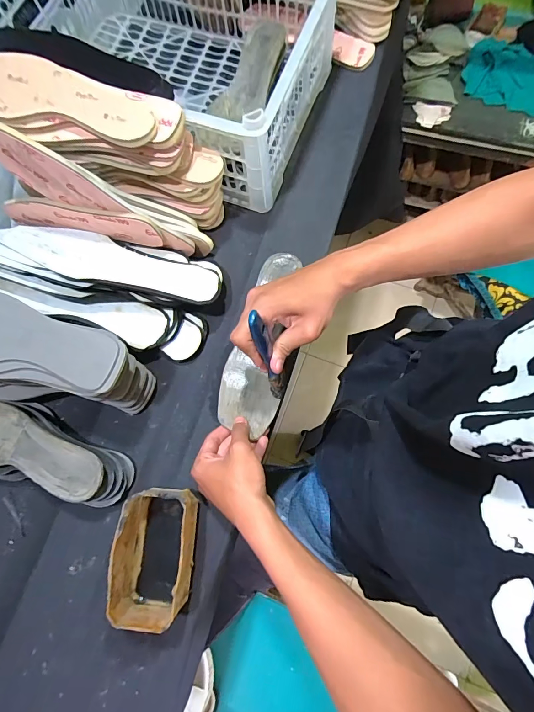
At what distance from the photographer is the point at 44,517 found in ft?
1.47

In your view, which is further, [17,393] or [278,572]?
[17,393]

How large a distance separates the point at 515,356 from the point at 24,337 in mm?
475

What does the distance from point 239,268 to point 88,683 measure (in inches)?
20.85

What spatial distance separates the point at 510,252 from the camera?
1.148ft

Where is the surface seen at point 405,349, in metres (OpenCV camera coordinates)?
(0.165, -0.007, 0.426)

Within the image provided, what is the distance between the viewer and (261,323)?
0.34m

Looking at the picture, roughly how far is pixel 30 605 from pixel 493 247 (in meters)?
0.64

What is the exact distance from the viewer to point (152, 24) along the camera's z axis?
0.63 meters

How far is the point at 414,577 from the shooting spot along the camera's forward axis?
0.895 ft

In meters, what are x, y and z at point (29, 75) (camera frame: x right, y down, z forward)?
(-0.265, -0.314, 0.399)

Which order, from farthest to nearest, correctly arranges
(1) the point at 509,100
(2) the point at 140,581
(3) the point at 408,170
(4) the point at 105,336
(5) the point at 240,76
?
(3) the point at 408,170 > (1) the point at 509,100 > (5) the point at 240,76 > (2) the point at 140,581 > (4) the point at 105,336

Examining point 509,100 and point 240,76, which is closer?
point 240,76

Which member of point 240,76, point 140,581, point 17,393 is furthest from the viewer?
point 240,76

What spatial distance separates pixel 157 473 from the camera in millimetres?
444

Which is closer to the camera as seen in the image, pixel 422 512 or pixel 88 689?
pixel 422 512

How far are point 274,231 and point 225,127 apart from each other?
15.2 centimetres

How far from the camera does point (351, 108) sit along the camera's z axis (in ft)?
1.92

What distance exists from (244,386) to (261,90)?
1.430 ft

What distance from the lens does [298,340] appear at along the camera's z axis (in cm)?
37.2

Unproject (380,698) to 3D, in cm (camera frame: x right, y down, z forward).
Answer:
(7.7, 23.2, 24.1)

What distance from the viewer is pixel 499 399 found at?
27.1cm

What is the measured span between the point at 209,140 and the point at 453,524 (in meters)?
0.52
